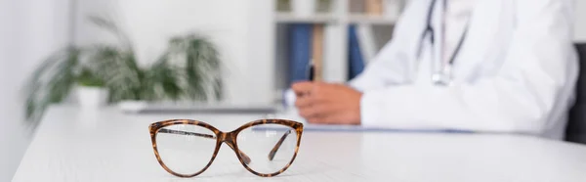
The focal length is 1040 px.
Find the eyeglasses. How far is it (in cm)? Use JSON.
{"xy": [207, 141], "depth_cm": 98.5}
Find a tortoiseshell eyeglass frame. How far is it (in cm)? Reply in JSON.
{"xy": [225, 139], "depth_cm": 97.6}
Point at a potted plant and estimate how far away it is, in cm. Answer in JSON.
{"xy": [125, 73], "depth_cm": 292.5}
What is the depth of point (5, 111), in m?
3.044
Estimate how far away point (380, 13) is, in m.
3.369
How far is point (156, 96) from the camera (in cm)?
288.7
